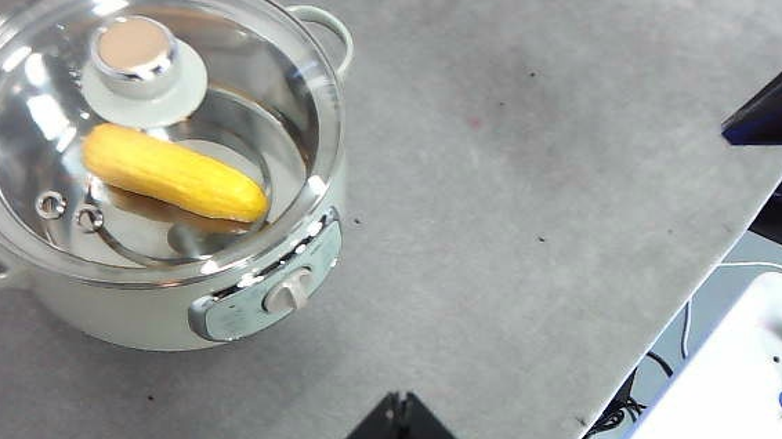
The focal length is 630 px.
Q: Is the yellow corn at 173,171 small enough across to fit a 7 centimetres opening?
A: Yes
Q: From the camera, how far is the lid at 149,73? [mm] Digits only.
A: 345
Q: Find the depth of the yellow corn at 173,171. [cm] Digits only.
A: 43.4
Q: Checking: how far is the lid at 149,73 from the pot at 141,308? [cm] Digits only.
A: 13.6
